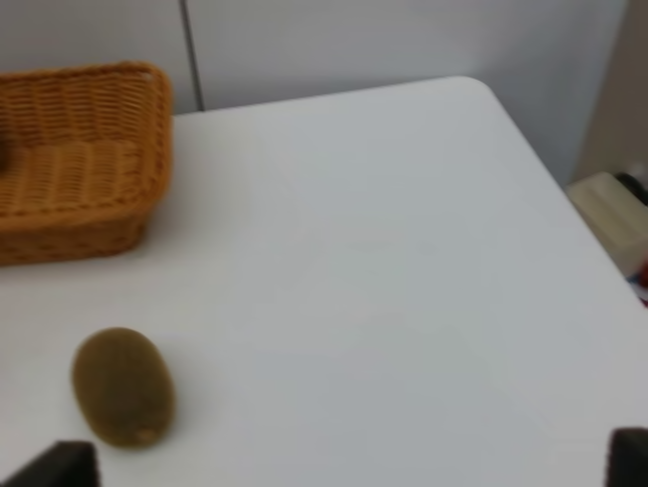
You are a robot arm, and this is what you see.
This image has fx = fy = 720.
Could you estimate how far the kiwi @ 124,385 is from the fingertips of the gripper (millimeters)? Around 299 millimeters
